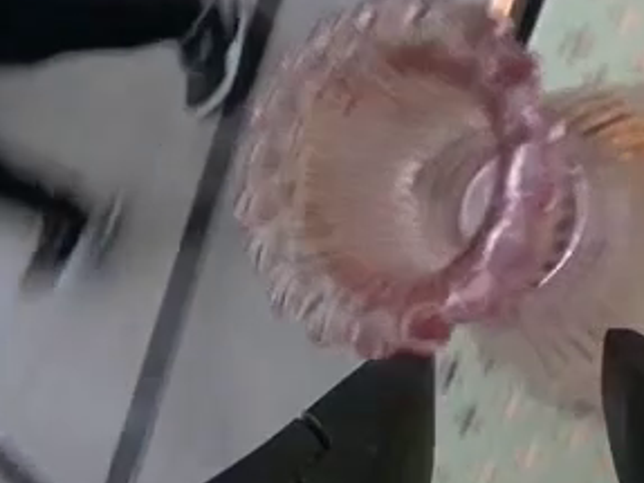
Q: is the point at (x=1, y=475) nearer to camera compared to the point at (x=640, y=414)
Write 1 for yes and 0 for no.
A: 0
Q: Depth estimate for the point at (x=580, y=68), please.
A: approx. 0.155 m
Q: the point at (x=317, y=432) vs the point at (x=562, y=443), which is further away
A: the point at (x=562, y=443)
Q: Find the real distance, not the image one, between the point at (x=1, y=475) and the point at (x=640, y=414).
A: approx. 2.270 m
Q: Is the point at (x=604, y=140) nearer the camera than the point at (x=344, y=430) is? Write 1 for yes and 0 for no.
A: 0
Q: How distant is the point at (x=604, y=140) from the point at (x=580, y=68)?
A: approx. 0.021 m
